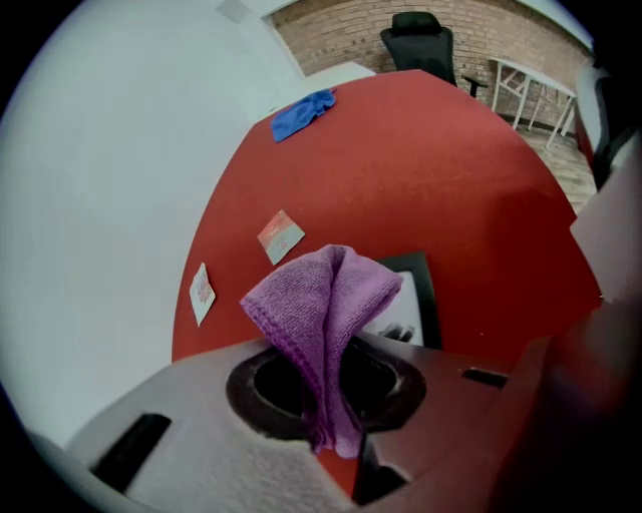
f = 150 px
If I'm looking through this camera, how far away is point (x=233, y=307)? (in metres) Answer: 0.208m
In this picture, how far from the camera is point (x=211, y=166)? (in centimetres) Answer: 41.3cm
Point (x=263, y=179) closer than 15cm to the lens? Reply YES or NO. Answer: NO
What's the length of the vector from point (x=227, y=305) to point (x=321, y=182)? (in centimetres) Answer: 24.8cm
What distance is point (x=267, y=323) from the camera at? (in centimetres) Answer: 6.6cm
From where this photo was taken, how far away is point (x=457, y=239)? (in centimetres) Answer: 12.5cm
